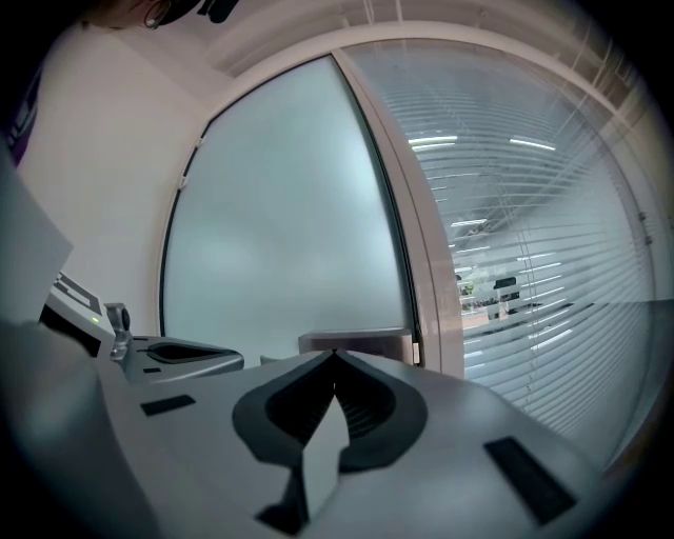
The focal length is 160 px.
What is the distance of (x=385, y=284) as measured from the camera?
0.23 m

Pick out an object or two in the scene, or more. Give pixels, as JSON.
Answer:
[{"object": "door", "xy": [295, 210]}, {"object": "blinds", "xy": [538, 232]}]

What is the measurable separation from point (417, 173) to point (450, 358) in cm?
28.0

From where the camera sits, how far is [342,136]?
0.984 feet

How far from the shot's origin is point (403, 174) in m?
0.23

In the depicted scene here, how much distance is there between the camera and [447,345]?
0.565ft

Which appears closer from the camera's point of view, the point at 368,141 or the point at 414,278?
the point at 414,278

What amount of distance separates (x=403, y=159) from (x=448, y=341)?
0.29 meters

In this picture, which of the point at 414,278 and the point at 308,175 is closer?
the point at 414,278

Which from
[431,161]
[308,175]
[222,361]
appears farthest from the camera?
[308,175]

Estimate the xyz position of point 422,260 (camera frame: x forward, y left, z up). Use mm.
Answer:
(202, -118, 15)

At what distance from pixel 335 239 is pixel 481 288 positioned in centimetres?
24.1

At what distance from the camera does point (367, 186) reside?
10.48 inches

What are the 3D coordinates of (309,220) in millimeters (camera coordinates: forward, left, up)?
(291, 52, 97)

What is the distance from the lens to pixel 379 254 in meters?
0.24

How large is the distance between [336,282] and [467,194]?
0.26 metres

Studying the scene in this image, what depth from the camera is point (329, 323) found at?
25.0 centimetres

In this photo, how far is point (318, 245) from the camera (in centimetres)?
27.7
